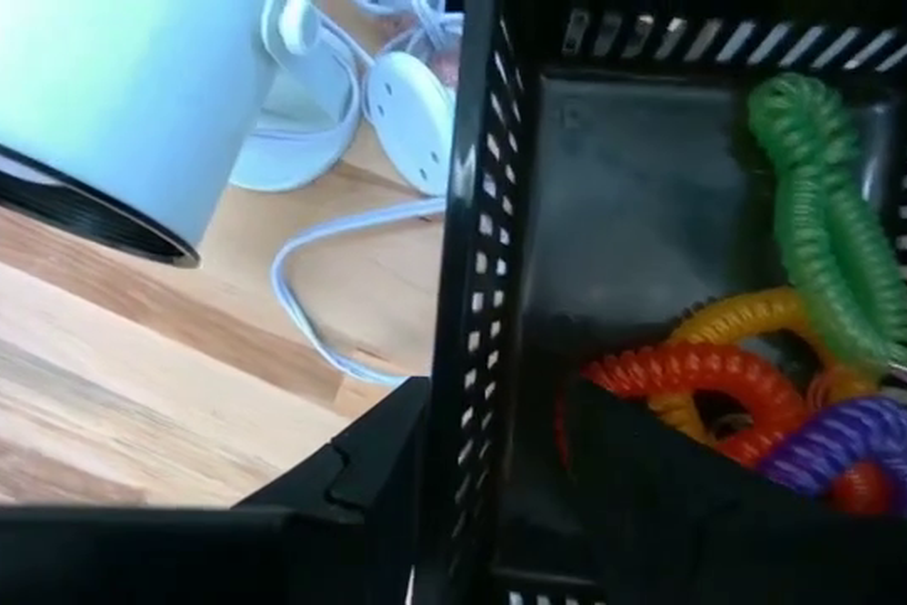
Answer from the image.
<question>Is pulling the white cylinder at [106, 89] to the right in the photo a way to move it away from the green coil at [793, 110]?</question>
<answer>no</answer>
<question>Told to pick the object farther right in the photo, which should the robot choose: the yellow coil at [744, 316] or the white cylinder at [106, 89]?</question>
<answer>the yellow coil</answer>
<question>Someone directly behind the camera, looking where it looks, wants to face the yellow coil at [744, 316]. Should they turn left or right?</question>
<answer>right</answer>
